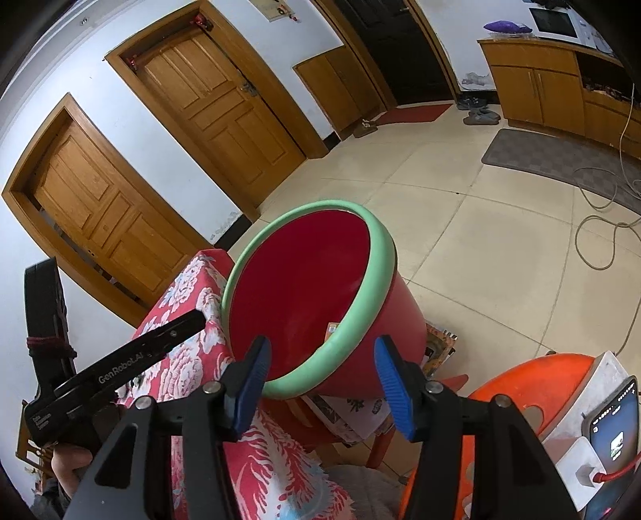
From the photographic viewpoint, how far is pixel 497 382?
0.177m

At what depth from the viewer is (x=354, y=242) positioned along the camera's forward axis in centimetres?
33.1

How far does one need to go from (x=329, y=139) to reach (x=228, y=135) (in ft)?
3.066

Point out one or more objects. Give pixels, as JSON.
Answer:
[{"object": "orange plastic chair", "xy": [521, 392]}]

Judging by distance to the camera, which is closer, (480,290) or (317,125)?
(480,290)

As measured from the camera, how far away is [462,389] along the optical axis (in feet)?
1.684

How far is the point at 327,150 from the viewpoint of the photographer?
6.793 feet

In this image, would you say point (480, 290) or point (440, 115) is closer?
point (480, 290)

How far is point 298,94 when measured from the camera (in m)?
1.708

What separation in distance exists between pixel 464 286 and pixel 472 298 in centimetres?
5.5

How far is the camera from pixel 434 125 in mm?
1433

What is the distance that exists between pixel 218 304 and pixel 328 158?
6.573ft

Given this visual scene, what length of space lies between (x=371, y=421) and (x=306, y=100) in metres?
2.322

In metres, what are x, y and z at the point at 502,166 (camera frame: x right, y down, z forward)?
(0.870, -0.536, 0.850)

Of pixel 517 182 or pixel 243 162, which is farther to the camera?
pixel 243 162

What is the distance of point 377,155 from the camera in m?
1.553

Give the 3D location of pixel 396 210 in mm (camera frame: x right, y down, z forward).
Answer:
(352, -318, 1083)

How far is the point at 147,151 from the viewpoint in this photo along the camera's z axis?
124.8cm
